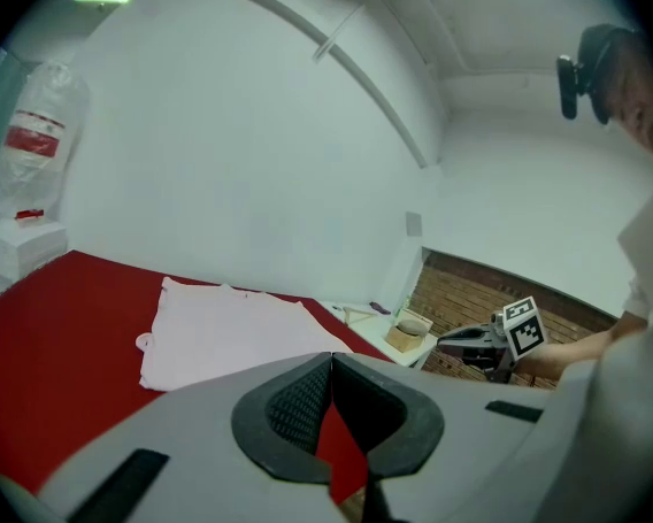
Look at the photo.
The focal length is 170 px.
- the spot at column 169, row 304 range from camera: 15in
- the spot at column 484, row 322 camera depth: 40in
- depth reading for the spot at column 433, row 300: 54in
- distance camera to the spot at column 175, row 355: 10in
